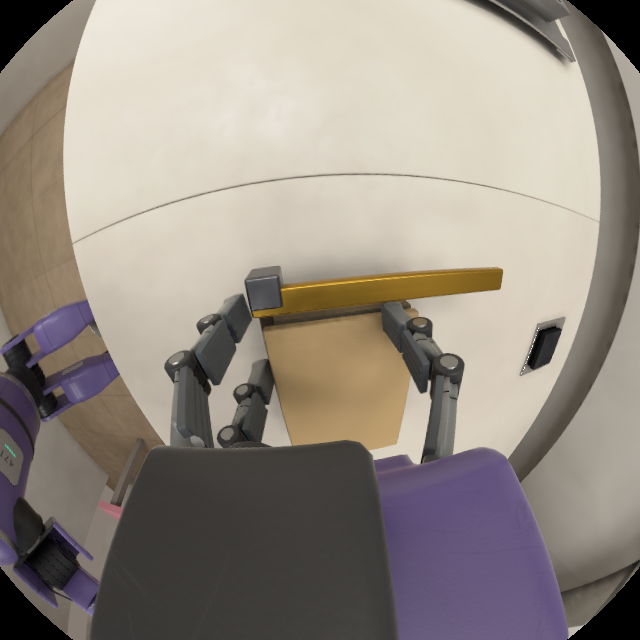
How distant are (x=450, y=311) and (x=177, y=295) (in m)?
0.277

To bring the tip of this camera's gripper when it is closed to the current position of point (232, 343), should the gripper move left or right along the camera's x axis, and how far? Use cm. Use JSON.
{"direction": "left", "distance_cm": 4.9}

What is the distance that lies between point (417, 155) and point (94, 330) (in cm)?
168.0

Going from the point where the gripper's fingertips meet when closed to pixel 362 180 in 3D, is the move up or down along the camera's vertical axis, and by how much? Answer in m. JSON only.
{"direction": "up", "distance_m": 0.127}

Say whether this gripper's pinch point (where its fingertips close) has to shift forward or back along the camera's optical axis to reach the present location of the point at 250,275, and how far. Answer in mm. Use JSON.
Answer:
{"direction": "back", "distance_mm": 21}

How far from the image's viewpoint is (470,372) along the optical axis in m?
0.286

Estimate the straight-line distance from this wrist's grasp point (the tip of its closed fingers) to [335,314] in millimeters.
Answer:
27

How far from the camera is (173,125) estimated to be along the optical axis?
13.2cm

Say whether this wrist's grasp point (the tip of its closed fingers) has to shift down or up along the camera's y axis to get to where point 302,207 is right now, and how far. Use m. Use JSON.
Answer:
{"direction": "up", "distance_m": 0.103}

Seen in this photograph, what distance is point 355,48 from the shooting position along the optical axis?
115 mm

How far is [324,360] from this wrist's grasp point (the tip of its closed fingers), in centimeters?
2.4

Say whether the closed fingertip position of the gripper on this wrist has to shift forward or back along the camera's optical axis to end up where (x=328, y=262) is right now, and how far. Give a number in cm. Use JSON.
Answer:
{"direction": "forward", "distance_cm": 4.9}

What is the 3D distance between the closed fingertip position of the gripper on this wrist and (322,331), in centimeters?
0.9

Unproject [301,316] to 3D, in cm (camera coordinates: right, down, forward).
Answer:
(-1.3, -0.2, 17.2)

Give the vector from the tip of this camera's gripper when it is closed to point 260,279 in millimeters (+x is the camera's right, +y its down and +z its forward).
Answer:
(-33, -35, -26)

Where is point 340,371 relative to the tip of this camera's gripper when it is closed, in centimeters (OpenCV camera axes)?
(1.4, 2.6, 2.4)

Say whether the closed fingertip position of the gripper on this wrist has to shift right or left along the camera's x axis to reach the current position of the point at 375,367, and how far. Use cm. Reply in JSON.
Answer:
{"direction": "right", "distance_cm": 4.1}

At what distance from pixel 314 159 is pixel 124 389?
1.848 meters

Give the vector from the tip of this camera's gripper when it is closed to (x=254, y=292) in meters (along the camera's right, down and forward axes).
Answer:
(-0.037, -0.028, -0.023)

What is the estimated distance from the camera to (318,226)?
7.44 inches
